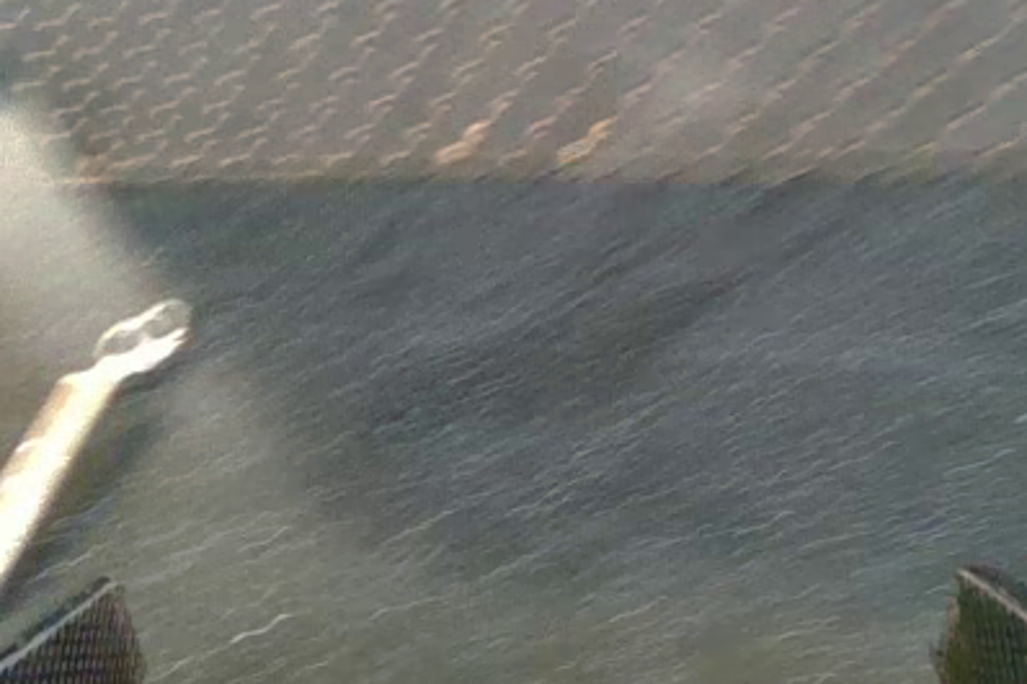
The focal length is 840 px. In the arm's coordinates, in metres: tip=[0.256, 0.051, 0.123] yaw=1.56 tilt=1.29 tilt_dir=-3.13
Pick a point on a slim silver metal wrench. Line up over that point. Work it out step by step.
Slim silver metal wrench: at (34, 486)
Where the gripper would land: below the picture
Gap right in the picture ≈ -0.175 m
Gap up in the picture ≈ 0.103 m
Picture right, in the arm's axes = (cos(yaw), sin(yaw)) = (cos(1.56), sin(1.56)) = (0.011, 1.000)
Picture up, in the arm's axes = (-sin(yaw), cos(yaw)) = (-1.000, 0.011)
Move = gap right × picture right + gap up × picture up = -0.175 × (0.011, 1.000) + 0.103 × (-1.000, 0.011) = (-0.105, -0.174) m
Target = tip + move = (0.256, 0.051) + (-0.105, -0.174) = (0.151, -0.123) m
Distance to move = √((-0.105)² + (-0.174)²) = 0.203 m
Lined up before moving (within 0.02 m)? 0.203 ≥ 0.02, so no
